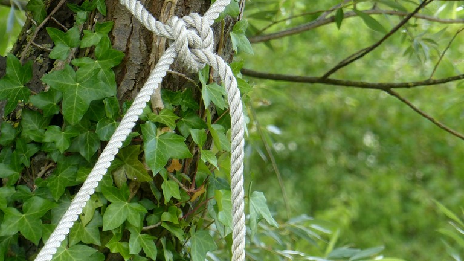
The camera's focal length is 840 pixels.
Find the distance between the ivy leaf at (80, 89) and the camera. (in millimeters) 822 millimeters
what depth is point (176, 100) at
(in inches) 33.1 inches
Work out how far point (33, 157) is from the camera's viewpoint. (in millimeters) 875 millimeters
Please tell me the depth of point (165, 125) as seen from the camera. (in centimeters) 82.8 centimeters
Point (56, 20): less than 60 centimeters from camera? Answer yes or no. no
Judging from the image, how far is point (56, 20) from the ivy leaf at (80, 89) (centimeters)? 11.4 centimeters
